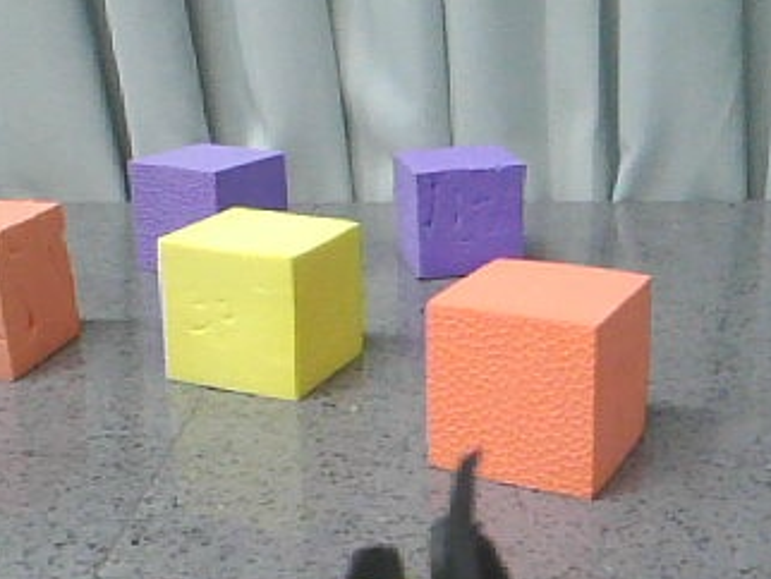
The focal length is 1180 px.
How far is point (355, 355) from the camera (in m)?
0.51
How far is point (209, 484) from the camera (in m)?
0.40
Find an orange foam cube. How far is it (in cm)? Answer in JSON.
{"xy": [537, 343], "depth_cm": 37.1}
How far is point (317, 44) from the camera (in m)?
0.76
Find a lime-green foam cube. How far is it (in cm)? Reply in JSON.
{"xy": [259, 283], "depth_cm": 45.2}
